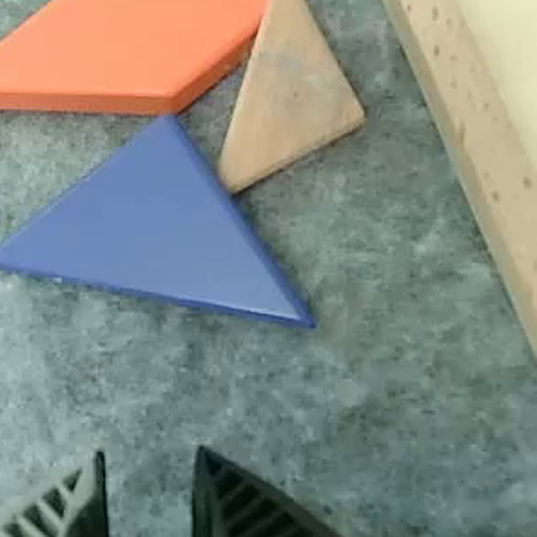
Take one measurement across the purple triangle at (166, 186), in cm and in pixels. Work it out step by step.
Real size ≈ 3.3 cm
Edge pixels: (146, 296), (179, 124)
Size in the image = √((179 − 146)² + (296 − 124)²) = 175 px
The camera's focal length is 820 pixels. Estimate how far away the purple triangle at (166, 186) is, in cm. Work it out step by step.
Depth = focal length × real size / size in the image = 820 × 3.3 / 175 = 15.5 cm
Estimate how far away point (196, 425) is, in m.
0.155
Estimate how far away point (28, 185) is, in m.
0.173
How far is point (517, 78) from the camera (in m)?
0.157
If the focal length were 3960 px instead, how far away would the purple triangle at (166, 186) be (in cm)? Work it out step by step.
Depth = focal length × real size / size in the image = 3960 × 3.3 / 175 = 74.7 cm
